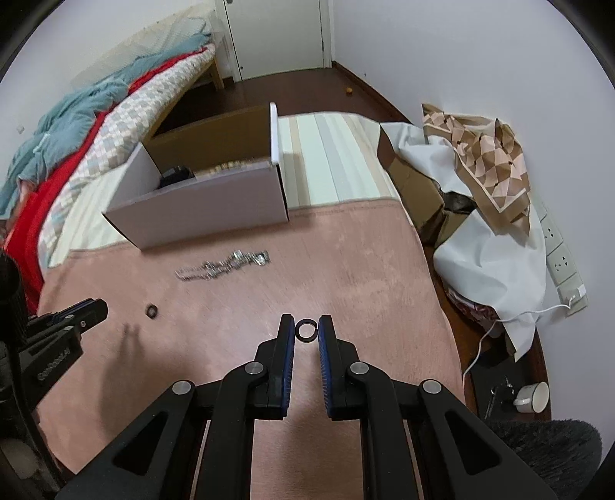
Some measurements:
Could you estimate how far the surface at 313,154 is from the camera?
10.8 inches

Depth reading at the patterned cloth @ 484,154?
18.1 inches

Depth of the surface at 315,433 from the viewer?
5.3 inches

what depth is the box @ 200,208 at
7.4 inches

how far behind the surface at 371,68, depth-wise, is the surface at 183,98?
22.3 inches

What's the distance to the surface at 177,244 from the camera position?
8.7 inches

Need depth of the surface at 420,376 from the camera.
5.8 inches

